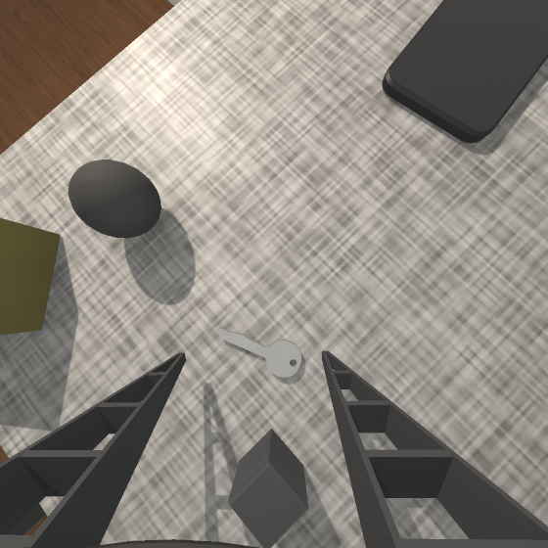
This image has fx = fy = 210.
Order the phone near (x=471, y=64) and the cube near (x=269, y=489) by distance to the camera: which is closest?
the cube
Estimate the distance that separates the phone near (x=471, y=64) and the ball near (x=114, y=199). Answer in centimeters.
21.6 cm
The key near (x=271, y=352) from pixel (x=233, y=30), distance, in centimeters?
21.9 cm
